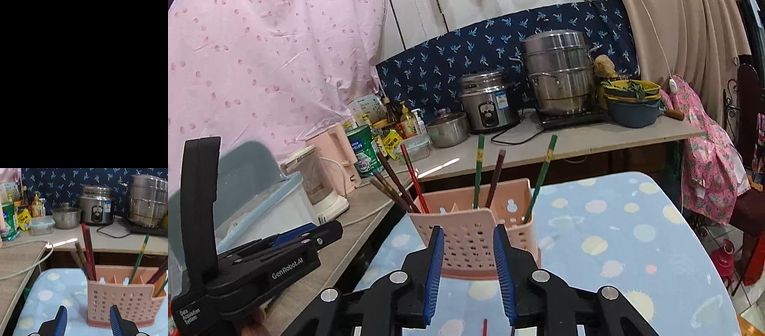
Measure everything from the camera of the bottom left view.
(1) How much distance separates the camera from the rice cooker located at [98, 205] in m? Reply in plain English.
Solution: The camera depth at the rice cooker located at [98, 205] is 0.873 metres.
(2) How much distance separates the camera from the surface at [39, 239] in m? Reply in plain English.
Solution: The camera depth at the surface at [39, 239] is 0.753 metres.
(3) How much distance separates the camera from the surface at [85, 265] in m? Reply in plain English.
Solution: The camera depth at the surface at [85, 265] is 0.259 metres.
